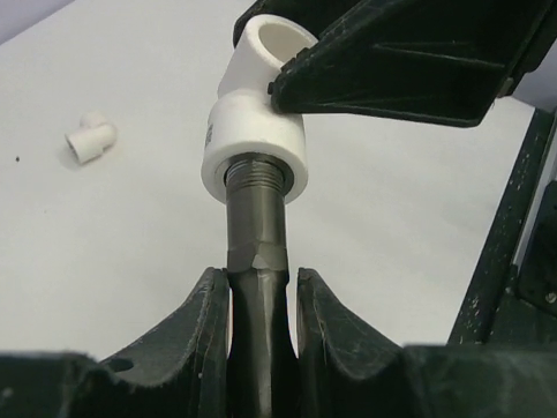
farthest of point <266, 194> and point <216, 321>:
point <266, 194>
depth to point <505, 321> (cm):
48.4
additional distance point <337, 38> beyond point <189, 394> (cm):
7.0
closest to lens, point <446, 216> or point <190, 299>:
point <190, 299>
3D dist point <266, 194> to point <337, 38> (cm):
5.4
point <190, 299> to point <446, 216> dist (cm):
50.2
